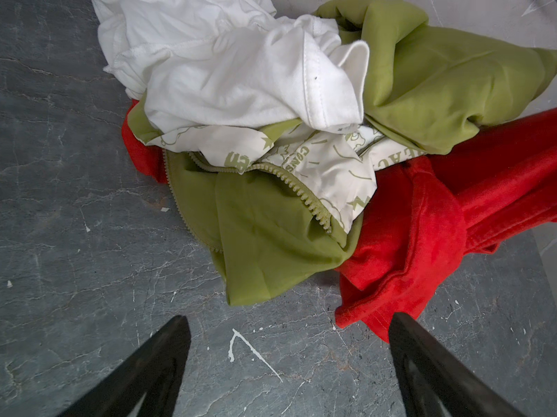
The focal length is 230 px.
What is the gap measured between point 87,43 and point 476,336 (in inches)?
25.33

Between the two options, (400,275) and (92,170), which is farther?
(92,170)

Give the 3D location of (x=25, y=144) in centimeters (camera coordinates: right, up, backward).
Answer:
(-21.0, 5.1, -20.5)

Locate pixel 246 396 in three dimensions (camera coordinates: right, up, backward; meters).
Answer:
(-0.028, -0.160, -0.222)

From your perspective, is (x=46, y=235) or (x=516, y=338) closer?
(x=46, y=235)

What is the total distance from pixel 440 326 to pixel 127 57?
0.488 m

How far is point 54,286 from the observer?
0.190m

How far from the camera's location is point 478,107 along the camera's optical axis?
15.0 centimetres

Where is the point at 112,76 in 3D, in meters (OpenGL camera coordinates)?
(-0.171, 0.129, -0.247)

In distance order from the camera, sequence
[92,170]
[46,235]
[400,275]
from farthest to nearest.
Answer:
[92,170] → [46,235] → [400,275]

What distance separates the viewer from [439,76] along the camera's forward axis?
0.529 feet

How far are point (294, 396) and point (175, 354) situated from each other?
20.1 cm

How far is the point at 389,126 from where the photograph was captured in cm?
16.7

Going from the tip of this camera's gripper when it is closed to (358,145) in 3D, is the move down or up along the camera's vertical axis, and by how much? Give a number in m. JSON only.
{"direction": "up", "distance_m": 0.092}

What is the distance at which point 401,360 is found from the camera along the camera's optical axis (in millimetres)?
87

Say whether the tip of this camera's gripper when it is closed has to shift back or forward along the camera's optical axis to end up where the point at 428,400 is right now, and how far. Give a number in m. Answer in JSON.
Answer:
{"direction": "back", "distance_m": 0.020}

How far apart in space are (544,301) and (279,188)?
2.357 ft

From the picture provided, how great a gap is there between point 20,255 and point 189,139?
152mm

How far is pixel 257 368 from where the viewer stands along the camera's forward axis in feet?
0.760

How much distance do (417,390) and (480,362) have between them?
42.8 cm

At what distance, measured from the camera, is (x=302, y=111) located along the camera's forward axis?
0.150 meters

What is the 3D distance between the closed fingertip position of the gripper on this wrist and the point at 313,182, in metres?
0.087

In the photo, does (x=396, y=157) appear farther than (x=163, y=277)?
No

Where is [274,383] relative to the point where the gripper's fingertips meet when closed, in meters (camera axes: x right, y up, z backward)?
(-0.007, -0.112, -0.138)

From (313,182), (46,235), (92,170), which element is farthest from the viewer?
(92,170)

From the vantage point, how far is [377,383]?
27.9 centimetres

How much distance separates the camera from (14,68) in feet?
0.709
